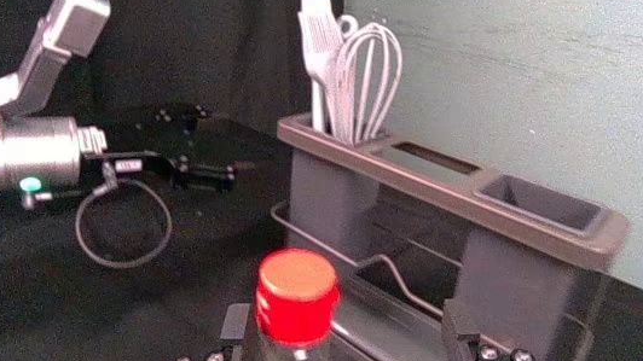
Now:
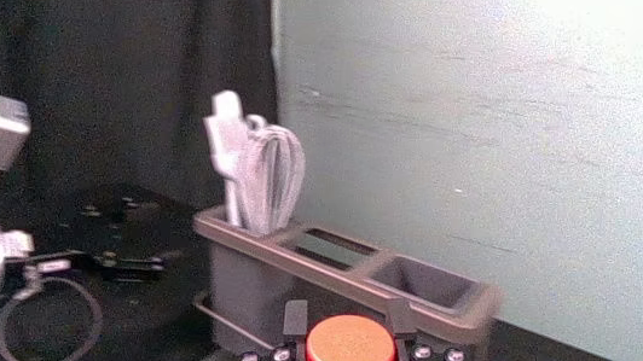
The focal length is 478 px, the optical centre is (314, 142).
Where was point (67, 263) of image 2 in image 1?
[141, 165]
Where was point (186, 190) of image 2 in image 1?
[244, 113]
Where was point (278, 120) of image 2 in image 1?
hidden
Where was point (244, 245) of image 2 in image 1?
[333, 153]
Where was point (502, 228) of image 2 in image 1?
[576, 174]
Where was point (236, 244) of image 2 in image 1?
[322, 151]
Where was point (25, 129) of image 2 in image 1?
[106, 13]
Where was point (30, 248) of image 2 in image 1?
[105, 146]
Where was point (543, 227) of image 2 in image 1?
[624, 175]
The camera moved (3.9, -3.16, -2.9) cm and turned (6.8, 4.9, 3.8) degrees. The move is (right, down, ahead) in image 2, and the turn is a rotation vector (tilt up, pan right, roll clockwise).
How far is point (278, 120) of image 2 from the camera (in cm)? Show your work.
In image 1: hidden, so can't triangulate
Depth by eye ≈ 104.7 cm
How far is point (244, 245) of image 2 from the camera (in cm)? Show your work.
In image 1: (333, 153)
Lens distortion: small
Corrected for the turn = (333, 153) rotated by (-6.8, -4.9, -3.8) degrees = (295, 210)
Shift in x = 295 - 244 = 51 px
Pixels from centre = 295 - 314 = -19 px
Depth = (focal length · move right - pixels from centre · move ahead) / shift = (478 · 3.9 - (-19) · (-2.9)) / 51 = (1864.2 - 55.1) / 51 = 1809.1 / 51 = 35.5 cm
